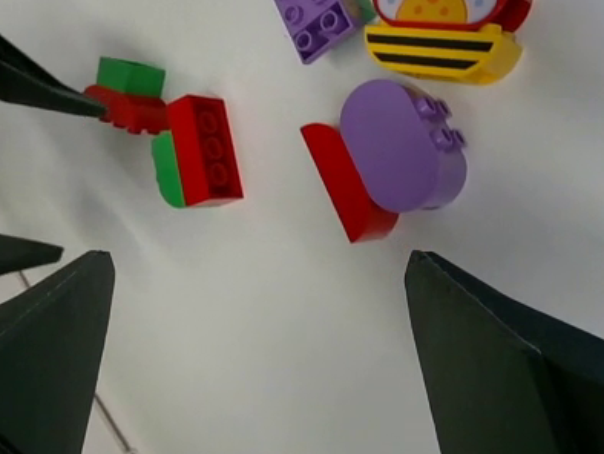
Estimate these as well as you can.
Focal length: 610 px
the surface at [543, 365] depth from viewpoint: 8.3 centimetres
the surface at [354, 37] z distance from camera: 31.2 centimetres
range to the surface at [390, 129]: 27.1 centimetres
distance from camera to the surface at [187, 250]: 39.1 centimetres
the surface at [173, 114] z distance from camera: 34.9 centimetres
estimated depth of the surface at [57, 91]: 29.9 centimetres
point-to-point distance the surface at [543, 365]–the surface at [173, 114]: 29.9 centimetres
